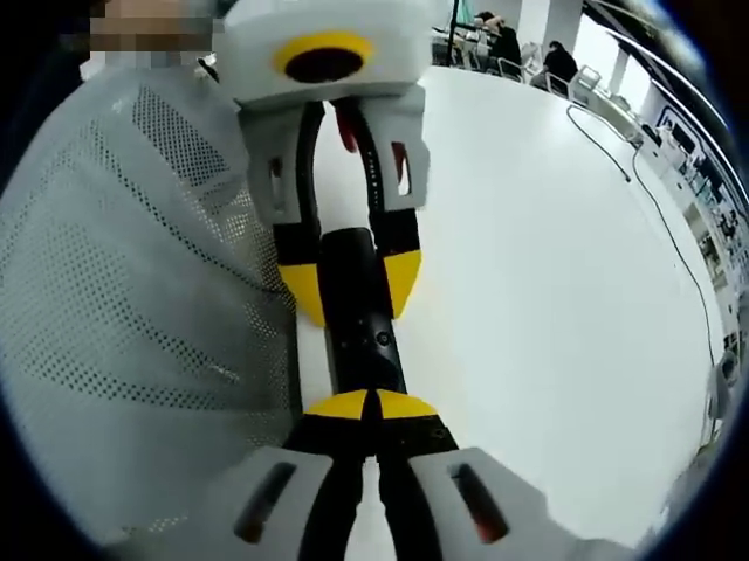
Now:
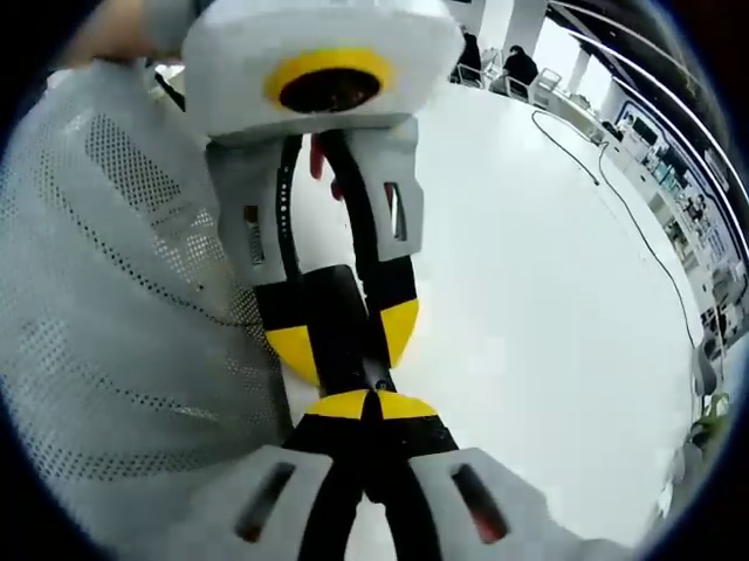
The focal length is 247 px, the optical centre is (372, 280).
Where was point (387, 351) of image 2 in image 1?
[391, 301]
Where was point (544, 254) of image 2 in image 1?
[566, 241]
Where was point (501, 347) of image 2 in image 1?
[510, 323]
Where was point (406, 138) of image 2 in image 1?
[413, 105]
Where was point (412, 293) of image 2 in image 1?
[415, 245]
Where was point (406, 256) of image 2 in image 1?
[411, 209]
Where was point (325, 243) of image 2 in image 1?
[350, 210]
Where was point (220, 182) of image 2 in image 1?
[251, 139]
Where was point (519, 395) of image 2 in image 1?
[524, 375]
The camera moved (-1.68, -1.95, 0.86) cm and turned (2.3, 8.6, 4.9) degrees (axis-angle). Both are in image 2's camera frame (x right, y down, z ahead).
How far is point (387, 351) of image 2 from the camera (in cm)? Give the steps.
Same point in image 1: (391, 301)
Lens distortion: small
Without the rotation = (391, 301) rotated by (-2.3, -8.6, -4.9) degrees = (356, 311)
Shift in y = 311 - 351 = -40 px
Pixels from centre = 311 - 280 = 31 px
Depth = (focal length * move down - pixels from centre * move ahead) / shift = (247 * (-1.95) - 31 * 0.86) / (-40) = (-481.65 - 26.66) / (-40) = -508.31 / (-40) = 12.7 cm
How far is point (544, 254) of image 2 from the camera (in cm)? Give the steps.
Same point in image 1: (566, 241)
Lens distortion: too large to triangulate
Depth ~ 20.8 cm
